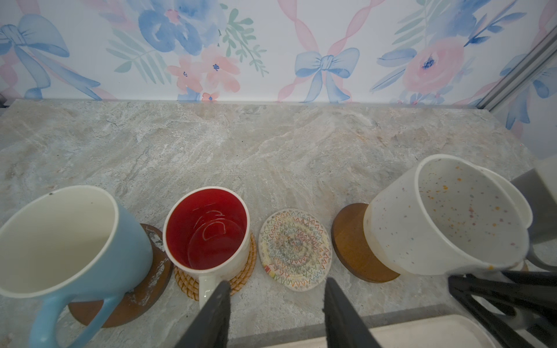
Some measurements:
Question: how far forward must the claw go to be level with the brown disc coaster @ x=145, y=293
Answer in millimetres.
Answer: about 86 mm

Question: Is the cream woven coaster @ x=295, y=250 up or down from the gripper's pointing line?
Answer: down

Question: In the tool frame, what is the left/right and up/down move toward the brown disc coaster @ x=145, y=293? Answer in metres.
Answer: left: 0.146 m / down: 0.123 m

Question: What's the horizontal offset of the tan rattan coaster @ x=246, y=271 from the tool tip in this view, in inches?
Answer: left: 1.3 in

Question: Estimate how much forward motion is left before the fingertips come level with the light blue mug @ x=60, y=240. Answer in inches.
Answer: about 3.2 in

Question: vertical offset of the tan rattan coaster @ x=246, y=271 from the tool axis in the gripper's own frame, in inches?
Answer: down: 5.0 in

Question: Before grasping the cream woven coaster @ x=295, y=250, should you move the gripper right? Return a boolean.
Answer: true

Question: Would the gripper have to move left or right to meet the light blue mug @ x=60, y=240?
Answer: left

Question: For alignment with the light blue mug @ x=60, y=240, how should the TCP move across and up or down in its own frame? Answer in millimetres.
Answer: left: 202 mm / down: 45 mm

